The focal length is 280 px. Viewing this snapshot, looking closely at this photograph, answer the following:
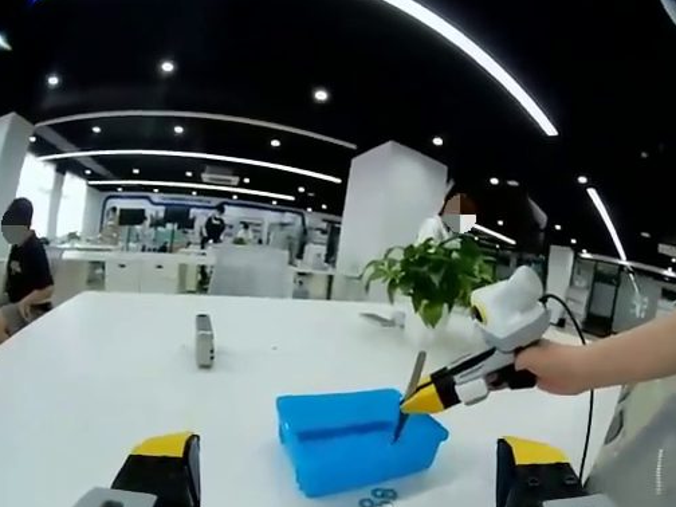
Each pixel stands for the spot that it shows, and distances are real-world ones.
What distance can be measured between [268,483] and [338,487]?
0.070 meters

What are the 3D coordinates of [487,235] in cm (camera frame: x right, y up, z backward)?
(246.4, 37.9, -424.9)

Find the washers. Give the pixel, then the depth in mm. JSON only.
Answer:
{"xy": [376, 498], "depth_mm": 196}

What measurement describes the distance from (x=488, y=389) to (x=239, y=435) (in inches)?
11.45

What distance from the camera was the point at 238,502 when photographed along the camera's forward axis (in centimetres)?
16.8

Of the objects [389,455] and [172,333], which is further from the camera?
[172,333]

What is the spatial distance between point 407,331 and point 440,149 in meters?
3.104

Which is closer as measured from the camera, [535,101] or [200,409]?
[200,409]

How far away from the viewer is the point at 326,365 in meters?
0.537

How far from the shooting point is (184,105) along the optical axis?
110.22 inches

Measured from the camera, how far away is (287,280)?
1.747 m

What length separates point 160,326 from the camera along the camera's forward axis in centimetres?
59.4

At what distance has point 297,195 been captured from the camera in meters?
5.194

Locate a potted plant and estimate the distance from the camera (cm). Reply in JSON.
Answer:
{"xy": [436, 276], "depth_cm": 67.4}

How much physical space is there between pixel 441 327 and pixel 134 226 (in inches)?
199.26

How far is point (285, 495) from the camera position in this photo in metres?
0.189

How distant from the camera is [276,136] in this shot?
385.7 cm

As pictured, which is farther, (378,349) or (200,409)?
(378,349)

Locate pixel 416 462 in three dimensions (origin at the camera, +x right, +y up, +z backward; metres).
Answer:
(0.085, -0.223, -0.237)
